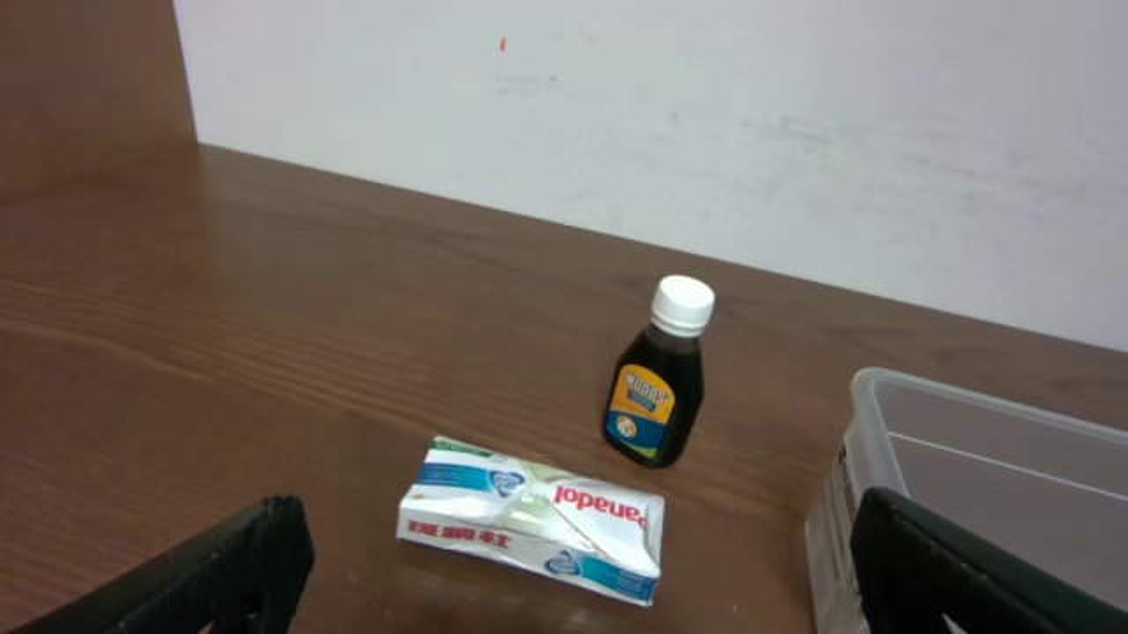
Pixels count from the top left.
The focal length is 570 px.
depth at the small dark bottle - 31.5 cm
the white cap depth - 29.0 cm
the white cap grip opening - 2.9 cm
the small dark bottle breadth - 4.6 cm
